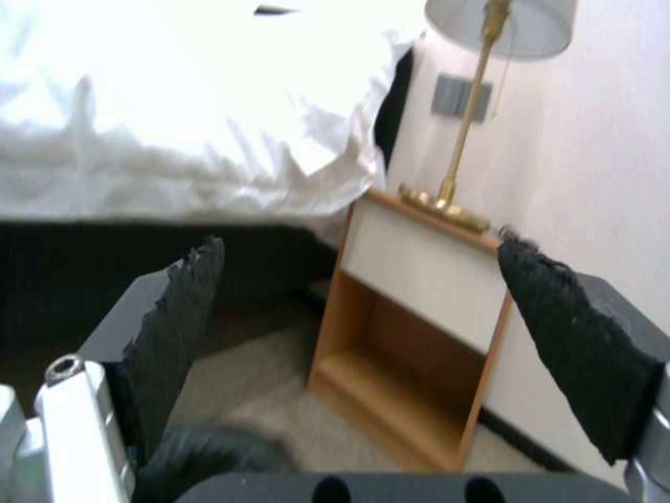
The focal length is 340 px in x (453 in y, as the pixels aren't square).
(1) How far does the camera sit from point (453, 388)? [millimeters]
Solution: 983 mm
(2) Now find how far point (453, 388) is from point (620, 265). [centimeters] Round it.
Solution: 49 cm
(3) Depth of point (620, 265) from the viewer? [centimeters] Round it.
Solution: 86 cm
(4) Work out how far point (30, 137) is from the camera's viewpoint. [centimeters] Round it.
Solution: 33 cm
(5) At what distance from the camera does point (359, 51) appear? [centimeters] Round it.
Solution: 102 cm
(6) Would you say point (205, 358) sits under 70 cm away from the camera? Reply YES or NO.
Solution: NO
